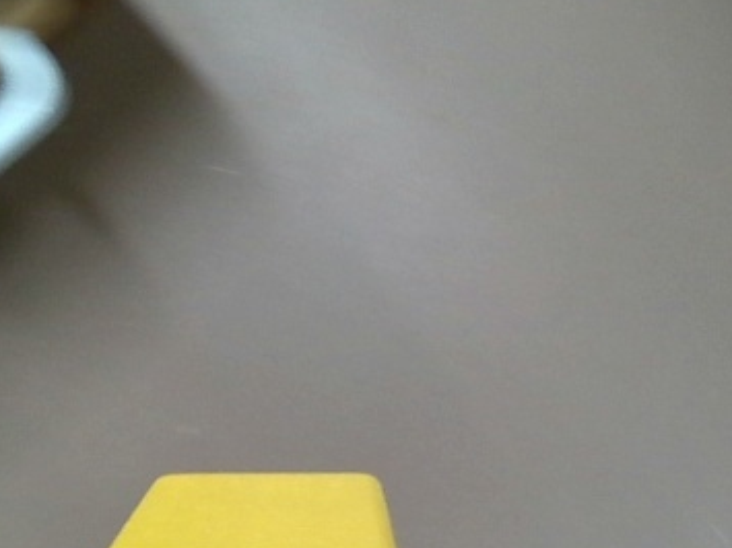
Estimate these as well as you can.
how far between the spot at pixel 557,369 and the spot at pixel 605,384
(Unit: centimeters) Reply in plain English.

Best guess: 2.7 centimetres.

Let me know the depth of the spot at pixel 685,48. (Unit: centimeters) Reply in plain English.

Its depth is about 46.2 centimetres.

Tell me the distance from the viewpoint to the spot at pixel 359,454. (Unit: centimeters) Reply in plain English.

Looks like 43.0 centimetres.

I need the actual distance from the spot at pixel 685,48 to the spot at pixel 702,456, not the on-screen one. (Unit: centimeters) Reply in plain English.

I'd say 22.5 centimetres.

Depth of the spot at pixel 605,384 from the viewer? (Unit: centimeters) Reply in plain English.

Around 44.1 centimetres.

